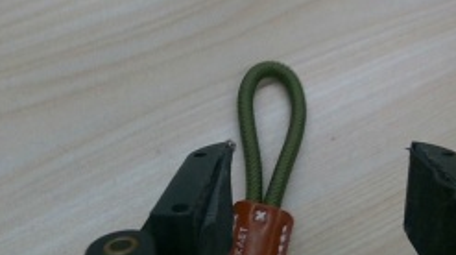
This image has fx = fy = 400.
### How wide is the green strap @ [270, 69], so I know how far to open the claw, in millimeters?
27 millimeters

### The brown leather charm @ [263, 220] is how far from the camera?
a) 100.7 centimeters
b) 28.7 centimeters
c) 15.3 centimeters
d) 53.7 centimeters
c)

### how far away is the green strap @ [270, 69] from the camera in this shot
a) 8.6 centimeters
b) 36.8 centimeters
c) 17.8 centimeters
c)

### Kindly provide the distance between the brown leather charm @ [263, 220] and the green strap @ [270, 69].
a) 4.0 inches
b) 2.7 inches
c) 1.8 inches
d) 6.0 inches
b)

